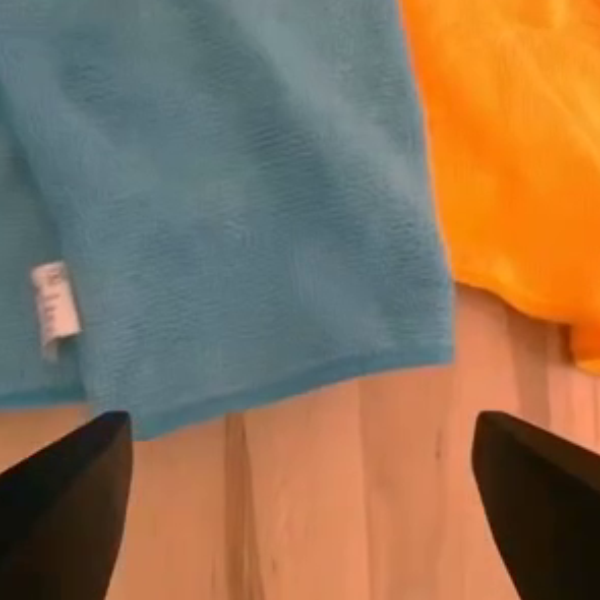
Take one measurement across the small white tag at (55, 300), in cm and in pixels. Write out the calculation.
Physical size ≈ 2.3 cm
Edges: (49, 263), (61, 337)
Size in pixels = sqrt((61 - 49)^2 + (337 - 263)^2) = 75 px
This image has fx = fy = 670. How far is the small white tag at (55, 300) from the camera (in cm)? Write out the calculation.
Depth = focal length * physical size / size in pixels = 670 * 2.3 / 75 = 20.5 cm
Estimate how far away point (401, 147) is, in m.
0.22
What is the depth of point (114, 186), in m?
0.20
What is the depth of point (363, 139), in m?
0.21
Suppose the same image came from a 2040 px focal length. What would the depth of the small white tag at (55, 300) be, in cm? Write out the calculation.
Depth = focal length * physical size / size in pixels = 2040 * 2.3 / 75 = 62.6 cm
